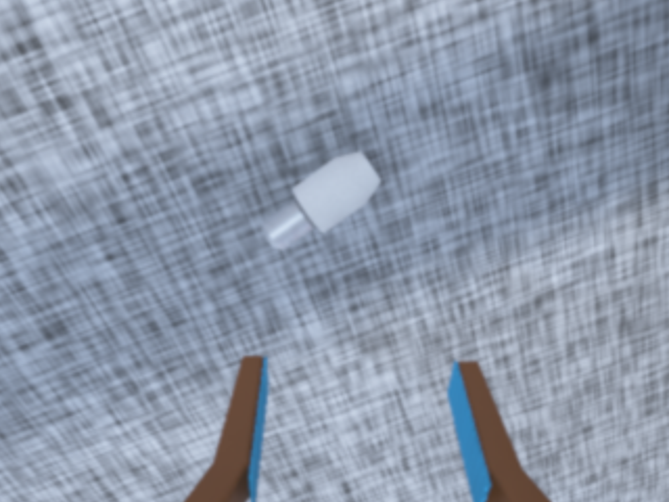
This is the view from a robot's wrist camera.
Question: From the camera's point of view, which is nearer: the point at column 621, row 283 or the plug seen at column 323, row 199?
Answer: plug seen at column 323, row 199

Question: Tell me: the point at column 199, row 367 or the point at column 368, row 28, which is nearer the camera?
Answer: point at column 368, row 28

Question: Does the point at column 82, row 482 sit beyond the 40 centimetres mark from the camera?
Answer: no

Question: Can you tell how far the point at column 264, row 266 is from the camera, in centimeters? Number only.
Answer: 17.4

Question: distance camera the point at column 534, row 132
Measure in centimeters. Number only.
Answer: 17.2

